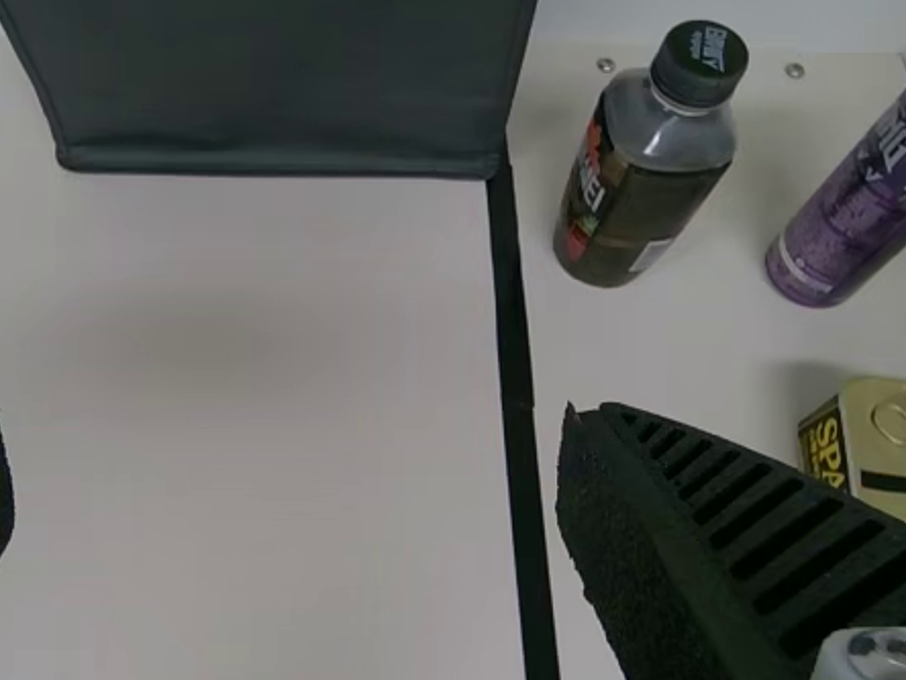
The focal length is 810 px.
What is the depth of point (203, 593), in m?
0.43
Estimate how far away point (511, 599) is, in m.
0.43
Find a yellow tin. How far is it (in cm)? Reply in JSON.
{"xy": [890, 454], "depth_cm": 41.5}
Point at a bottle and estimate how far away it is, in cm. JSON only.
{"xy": [641, 164], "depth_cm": 40.2}
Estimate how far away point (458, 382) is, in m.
0.48
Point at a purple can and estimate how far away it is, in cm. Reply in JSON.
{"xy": [886, 184], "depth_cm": 40.9}
